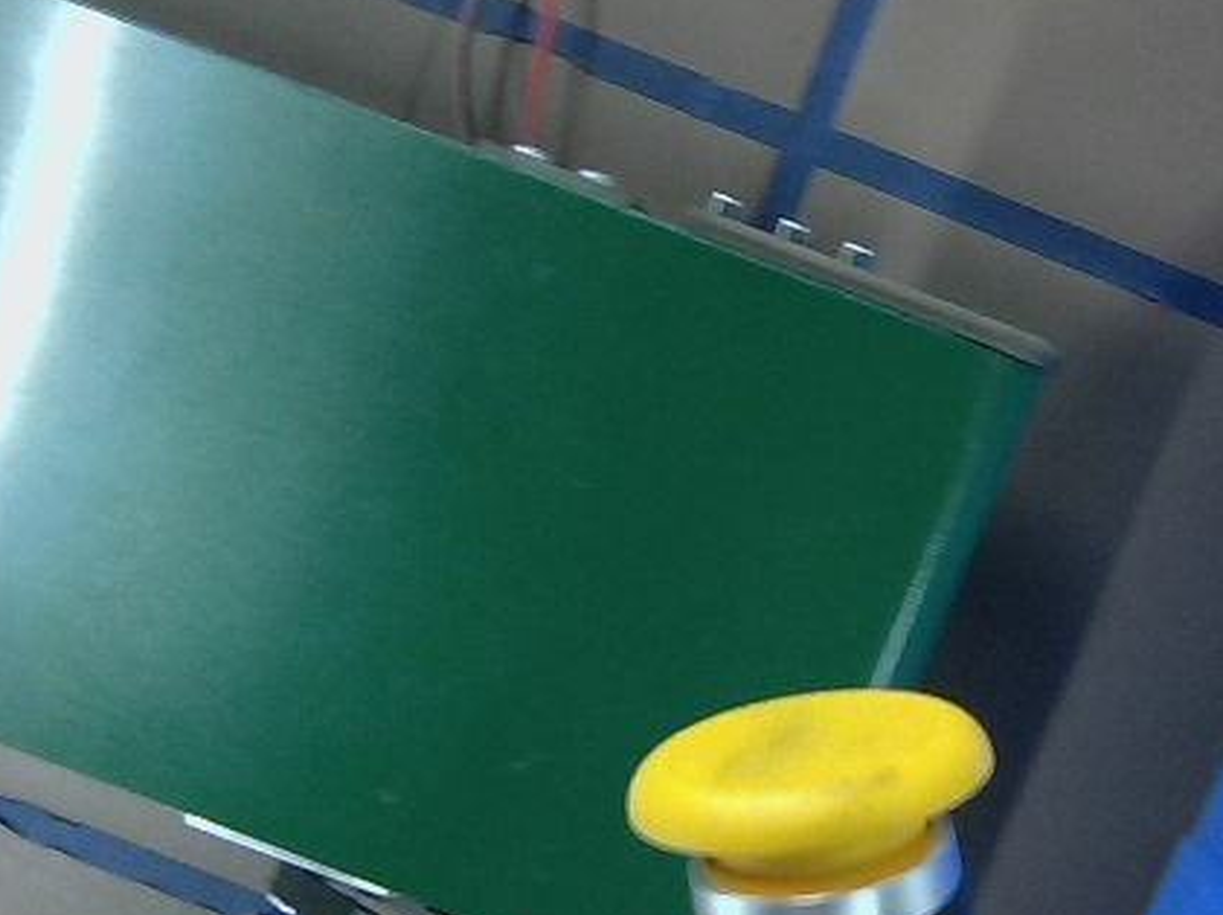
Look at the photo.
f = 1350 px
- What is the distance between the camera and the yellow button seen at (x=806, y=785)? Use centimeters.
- Roughly 14.8 centimeters.
